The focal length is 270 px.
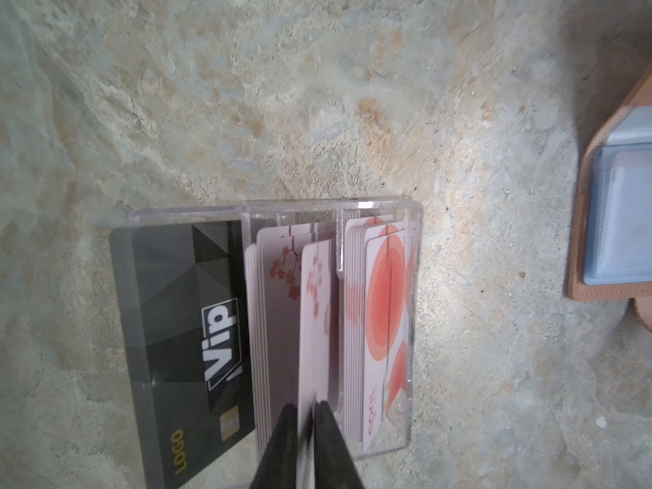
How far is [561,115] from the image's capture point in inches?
6.16

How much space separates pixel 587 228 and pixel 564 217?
0.013 metres

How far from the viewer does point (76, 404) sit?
13.8 centimetres

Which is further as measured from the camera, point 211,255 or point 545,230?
point 545,230

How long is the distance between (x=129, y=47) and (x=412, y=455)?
0.858 ft

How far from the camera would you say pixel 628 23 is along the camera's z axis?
155mm

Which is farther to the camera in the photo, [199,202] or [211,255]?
[199,202]

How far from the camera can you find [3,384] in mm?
131

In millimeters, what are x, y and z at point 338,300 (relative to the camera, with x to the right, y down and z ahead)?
(4, 20, 103)

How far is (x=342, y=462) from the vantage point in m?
0.063

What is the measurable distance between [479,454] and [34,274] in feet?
0.913

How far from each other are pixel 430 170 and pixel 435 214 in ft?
0.072

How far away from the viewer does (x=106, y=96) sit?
12.3 cm

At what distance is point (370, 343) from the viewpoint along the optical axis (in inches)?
4.33

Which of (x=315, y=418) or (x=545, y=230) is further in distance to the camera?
(x=545, y=230)

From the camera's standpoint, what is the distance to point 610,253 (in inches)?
6.37

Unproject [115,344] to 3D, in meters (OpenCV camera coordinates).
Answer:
(-0.114, 0.050, 0.138)
